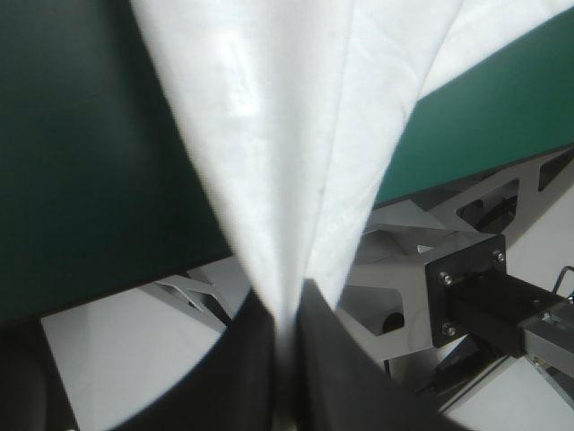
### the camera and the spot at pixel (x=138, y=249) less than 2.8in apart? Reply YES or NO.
NO

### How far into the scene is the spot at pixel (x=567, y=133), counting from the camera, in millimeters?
240mm

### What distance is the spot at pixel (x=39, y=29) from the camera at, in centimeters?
13.1cm

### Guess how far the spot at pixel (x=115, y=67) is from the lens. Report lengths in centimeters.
14.2cm

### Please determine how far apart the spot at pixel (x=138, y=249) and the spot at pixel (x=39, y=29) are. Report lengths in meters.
0.075m

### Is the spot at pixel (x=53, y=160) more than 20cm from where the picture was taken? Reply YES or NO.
NO

